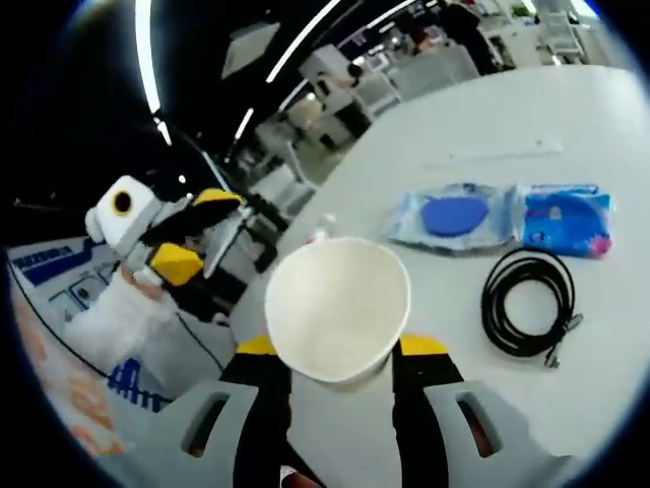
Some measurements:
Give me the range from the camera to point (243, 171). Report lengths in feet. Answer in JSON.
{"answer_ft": 14.4}
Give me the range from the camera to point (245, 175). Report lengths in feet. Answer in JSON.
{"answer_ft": 14.5}
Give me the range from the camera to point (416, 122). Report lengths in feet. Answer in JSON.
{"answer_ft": 2.0}
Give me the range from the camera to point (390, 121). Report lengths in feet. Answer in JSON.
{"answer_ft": 2.6}
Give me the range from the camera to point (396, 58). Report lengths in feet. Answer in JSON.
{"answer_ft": 7.6}
